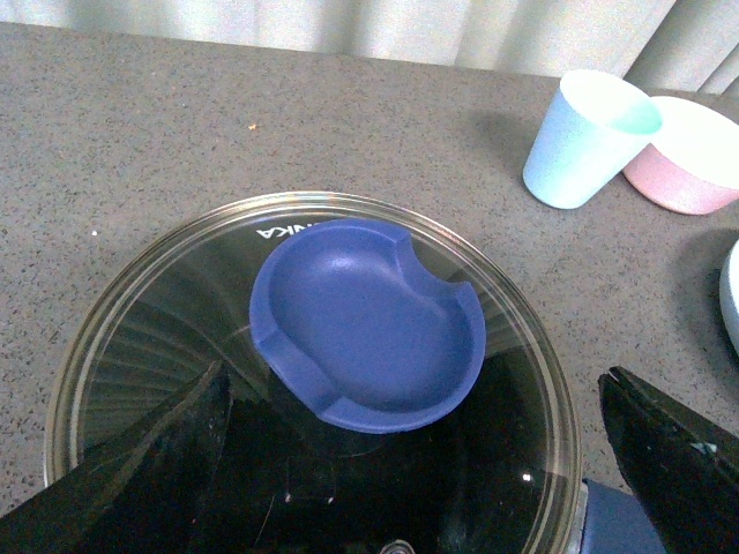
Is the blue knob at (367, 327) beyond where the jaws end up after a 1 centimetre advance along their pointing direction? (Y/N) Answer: Y
